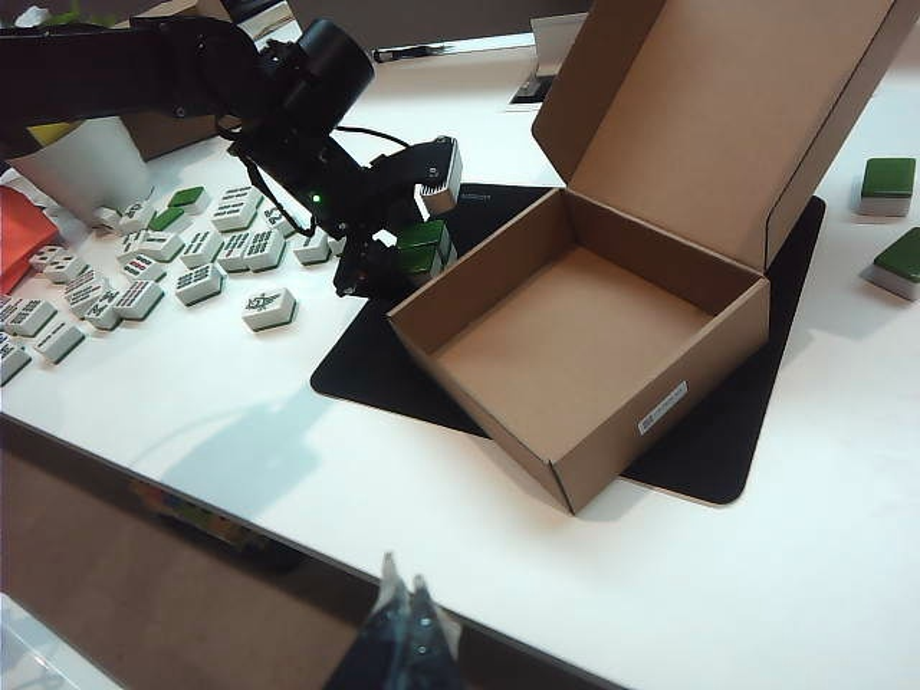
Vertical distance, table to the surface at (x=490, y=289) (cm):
2.3
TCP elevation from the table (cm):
29.3
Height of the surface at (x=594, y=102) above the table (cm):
11.2
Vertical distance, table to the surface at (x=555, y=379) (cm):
0.0
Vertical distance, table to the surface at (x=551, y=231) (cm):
3.2
